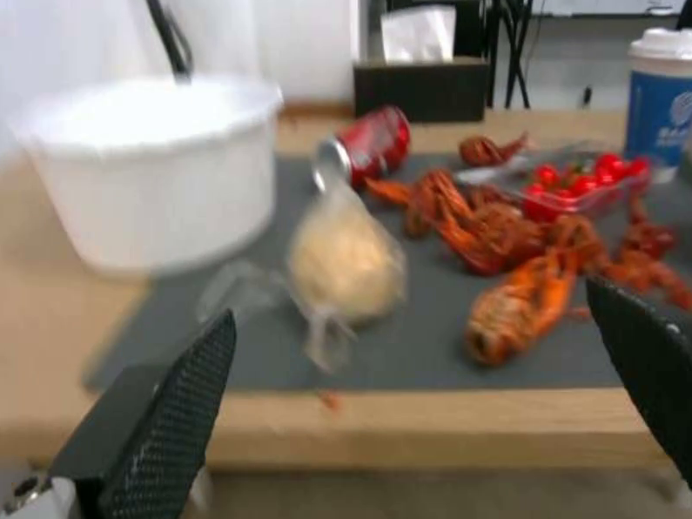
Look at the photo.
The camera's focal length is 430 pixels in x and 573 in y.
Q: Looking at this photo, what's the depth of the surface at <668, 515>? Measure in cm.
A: 101.3 centimeters.
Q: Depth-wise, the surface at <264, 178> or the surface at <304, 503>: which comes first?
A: The surface at <264, 178>.
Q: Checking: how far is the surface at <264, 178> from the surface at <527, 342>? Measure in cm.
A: 25.3 centimeters.
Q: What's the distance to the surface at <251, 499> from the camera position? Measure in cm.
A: 108.6 centimeters.
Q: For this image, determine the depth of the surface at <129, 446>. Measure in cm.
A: 7.5 centimeters.
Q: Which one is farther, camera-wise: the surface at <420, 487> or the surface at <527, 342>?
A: The surface at <420, 487>.
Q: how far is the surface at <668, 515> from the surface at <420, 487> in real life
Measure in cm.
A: 62.9 centimeters.
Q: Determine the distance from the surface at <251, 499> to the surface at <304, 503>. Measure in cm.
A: 13.6 centimeters.
